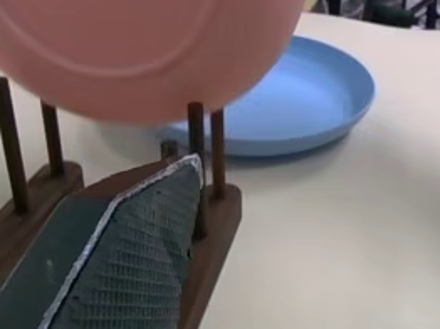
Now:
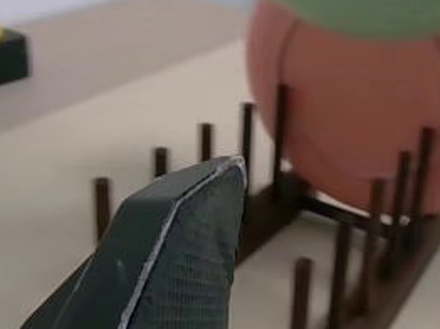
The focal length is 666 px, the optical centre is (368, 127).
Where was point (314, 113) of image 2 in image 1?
[55, 103]
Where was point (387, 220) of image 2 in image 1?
hidden
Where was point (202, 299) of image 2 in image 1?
on the gripper
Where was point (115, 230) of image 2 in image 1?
on the gripper
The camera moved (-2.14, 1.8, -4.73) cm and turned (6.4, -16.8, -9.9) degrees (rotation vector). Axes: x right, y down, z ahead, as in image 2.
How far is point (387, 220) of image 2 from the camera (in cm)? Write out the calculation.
In image 1: hidden, so can't triangulate
Depth by eye ≈ 42.0 cm
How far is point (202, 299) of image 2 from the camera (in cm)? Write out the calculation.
In image 1: it moves with the camera, so can't triangulate
Depth by eye ≈ 8.2 cm
